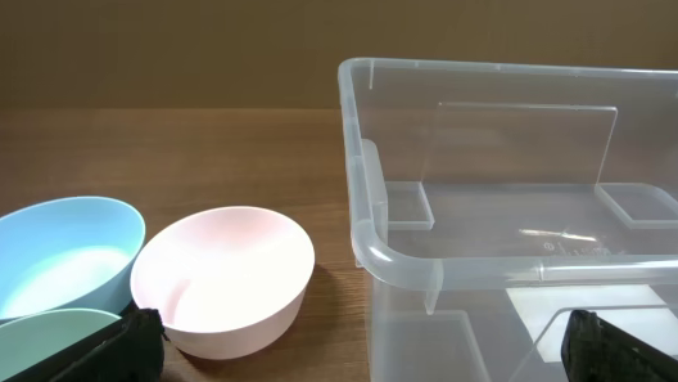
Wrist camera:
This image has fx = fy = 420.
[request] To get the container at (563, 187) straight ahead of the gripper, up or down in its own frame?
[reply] down
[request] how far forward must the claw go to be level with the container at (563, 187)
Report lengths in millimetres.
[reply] 343
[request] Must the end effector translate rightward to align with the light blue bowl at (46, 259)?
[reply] nope
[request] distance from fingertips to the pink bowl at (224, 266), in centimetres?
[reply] 26.2
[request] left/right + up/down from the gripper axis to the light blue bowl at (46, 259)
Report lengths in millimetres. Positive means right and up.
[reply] [-253, -126]
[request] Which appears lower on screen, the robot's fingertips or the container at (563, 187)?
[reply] the robot's fingertips
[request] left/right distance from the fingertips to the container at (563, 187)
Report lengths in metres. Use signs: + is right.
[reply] +0.220
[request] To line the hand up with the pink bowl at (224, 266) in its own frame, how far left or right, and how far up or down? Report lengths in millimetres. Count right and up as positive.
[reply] [-112, -133]
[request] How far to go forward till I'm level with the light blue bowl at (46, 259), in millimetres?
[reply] 196
